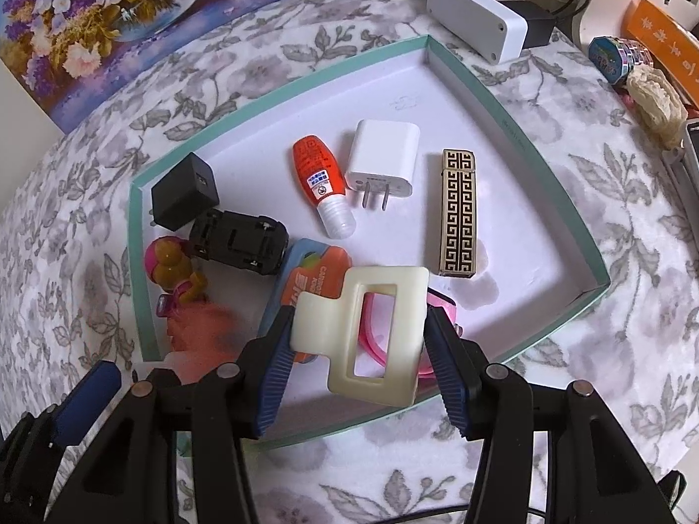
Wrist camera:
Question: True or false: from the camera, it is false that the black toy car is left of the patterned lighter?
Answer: false

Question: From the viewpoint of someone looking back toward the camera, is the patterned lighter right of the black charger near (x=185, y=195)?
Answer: no

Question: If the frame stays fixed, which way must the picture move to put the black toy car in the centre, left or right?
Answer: right

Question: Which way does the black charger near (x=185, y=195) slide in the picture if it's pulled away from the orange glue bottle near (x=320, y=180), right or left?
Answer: left

